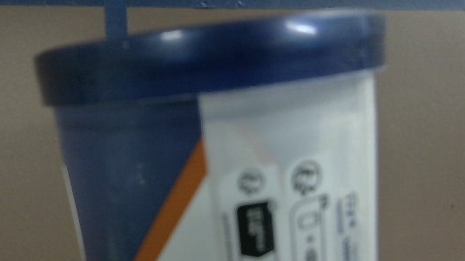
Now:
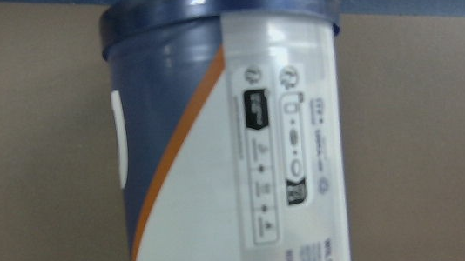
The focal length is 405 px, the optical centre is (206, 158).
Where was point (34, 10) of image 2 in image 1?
[9, 12]
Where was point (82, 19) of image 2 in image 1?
[55, 19]
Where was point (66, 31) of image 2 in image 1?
[41, 31]
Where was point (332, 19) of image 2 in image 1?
moved
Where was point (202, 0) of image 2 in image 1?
moved
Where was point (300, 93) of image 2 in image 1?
moved
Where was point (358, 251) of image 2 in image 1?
hidden
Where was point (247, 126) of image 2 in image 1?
moved
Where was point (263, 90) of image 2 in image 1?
moved
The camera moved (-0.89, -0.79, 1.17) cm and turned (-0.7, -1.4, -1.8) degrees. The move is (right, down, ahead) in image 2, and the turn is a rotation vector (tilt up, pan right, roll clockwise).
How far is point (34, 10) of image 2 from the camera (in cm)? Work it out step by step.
Match in image 1: (9, 12)
Lens distortion: small
Corrected for the turn = (9, 12) rotated by (0.7, 1.4, 1.8) degrees = (25, 2)
Shift in x = 25 - 34 = -9 px, too small to triangulate
Depth by eye: about 16.4 cm
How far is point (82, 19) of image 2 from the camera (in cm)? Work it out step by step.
Match in image 1: (55, 19)
Lens distortion: small
Corrected for the turn = (55, 19) rotated by (0.7, 1.4, 1.8) degrees = (70, 10)
Shift in x = 70 - 82 = -12 px
Pixels from centre = 70 - 206 = -136 px
Depth = (focal length * move right - pixels from centre * move ahead) / shift = (405 * (-0.89) - (-136) * 1.17) / (-12) = (-360.45 - (-159.12)) / (-12) = -201.33 / (-12) = 16.8 cm
